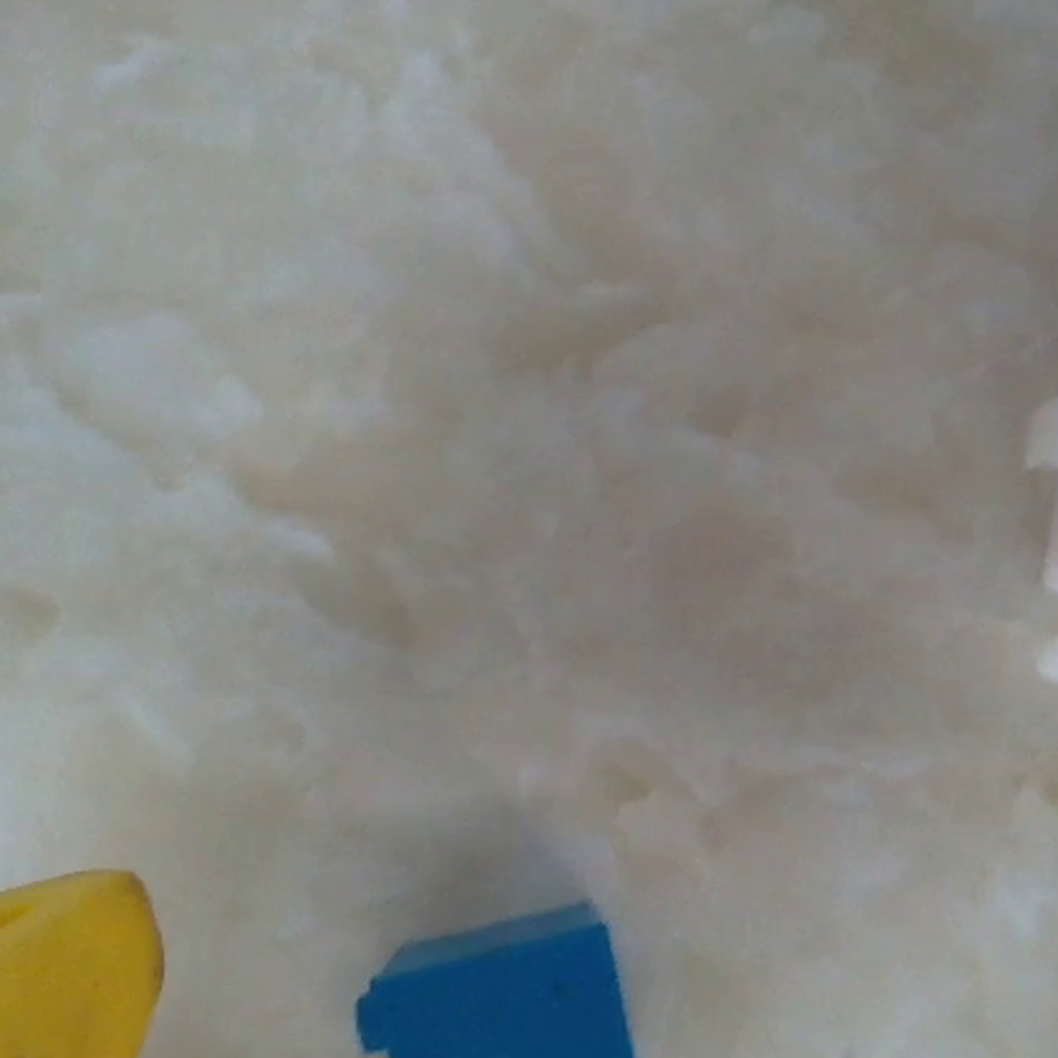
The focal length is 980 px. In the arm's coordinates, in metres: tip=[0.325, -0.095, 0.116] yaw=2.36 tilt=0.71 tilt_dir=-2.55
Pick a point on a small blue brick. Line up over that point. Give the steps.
Small blue brick: at (504, 1041)
Spot straight below the gripper: (551, 865)
Error right in the picture ≈ -0.009 m
Error up in the picture ≈ -0.026 m
Picture right, in the arm's axes = (cos(yaw), sin(yaw)) = (cos(2.36), sin(2.36)) = (-0.710, 0.704)
Picture up, in the arm's axes = (-sin(yaw), cos(yaw)) = (-0.704, -0.710)
Move = error right × picture right + error up × picture up = -0.009 × (-0.710, 0.704) + (-0.026) × (-0.704, -0.710) = (0.025, 0.012) m
Target = tip + move = (0.325, -0.095) + (0.025, 0.012) = (0.350, -0.083) m
Distance to move = √(0.025² + 0.012²) = 0.028 m
Lined up to begin with (within 0.02 m)? 0.028 ≥ 0.02, so no
